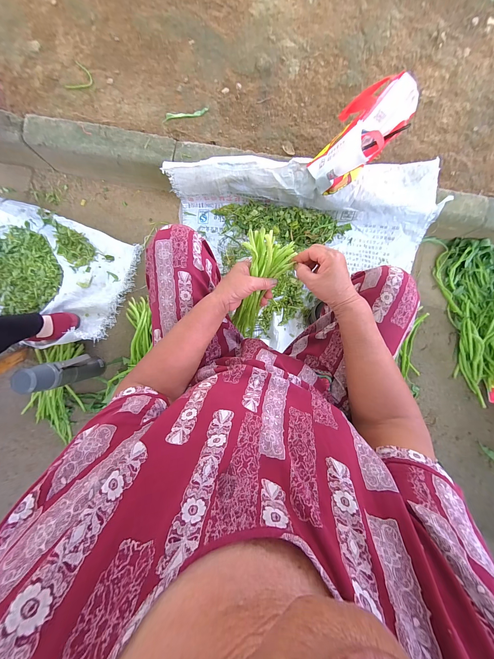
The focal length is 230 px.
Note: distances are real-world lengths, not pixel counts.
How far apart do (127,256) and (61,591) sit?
930 mm

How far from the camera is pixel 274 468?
0.231 meters

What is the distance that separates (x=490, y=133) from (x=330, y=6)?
2.373ft

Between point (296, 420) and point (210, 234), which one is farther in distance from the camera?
point (210, 234)

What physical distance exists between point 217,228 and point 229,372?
695 mm

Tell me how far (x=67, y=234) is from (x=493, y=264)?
5.254ft

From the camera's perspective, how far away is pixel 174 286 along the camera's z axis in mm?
410

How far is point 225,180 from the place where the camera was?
766mm

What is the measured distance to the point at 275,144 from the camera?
79.4 centimetres

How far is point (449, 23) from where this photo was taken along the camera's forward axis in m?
0.821

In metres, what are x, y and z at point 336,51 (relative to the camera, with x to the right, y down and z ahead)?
(0.312, -0.972, 0.813)

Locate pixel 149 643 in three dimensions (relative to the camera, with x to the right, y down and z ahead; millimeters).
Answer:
(-50, 162, 120)

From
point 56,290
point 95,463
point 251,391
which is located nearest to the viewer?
point 95,463

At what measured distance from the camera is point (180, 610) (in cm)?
13.1

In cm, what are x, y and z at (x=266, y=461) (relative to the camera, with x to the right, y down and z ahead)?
(2.0, 13.5, 23.7)

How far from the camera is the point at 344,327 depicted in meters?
0.373

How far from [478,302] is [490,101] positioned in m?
0.703

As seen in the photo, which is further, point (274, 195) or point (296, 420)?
point (274, 195)

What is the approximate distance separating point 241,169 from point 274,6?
665 mm

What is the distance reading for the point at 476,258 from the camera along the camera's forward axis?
844 mm

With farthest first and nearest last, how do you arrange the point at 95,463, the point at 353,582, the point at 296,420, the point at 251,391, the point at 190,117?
the point at 190,117, the point at 251,391, the point at 296,420, the point at 95,463, the point at 353,582

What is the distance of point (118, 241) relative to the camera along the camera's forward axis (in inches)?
34.68
